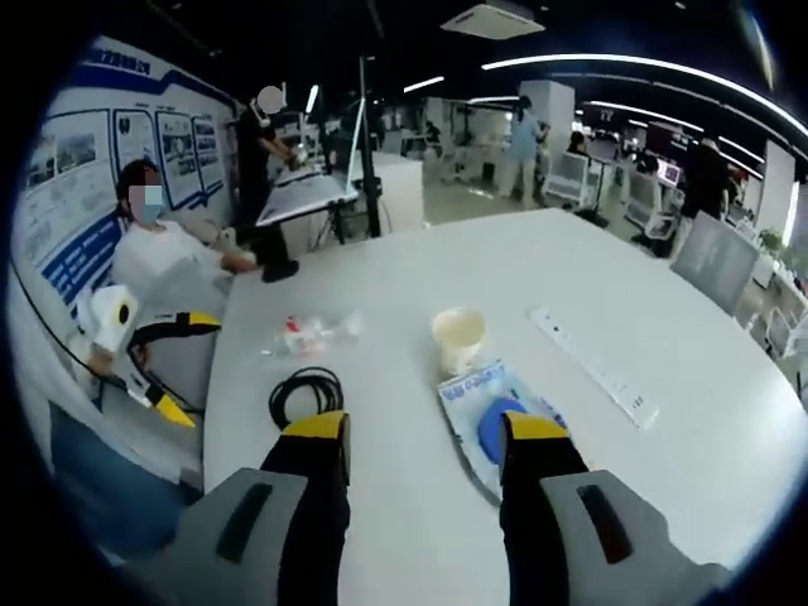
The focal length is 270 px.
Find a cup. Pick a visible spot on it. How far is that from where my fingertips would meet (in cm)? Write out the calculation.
Where the fingertips would meet: pixel (440, 404), depth: about 12.8 cm
Cup: pixel (458, 328), depth: about 32.6 cm
Forward = object depth - fingertip depth = 32.6 - 12.8 = 19.8 cm
Right of the fingertips: about 3.9 cm
Down from the fingertips: about -1.4 cm
Distance = sqrt(forward^2 + right^2 + down^2) = sqrt(19.8^2 + 3.9^2 + (-1.4)^2) = 20.2 cm
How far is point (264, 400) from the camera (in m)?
0.323
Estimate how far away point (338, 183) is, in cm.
71.5
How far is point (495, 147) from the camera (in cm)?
420.6
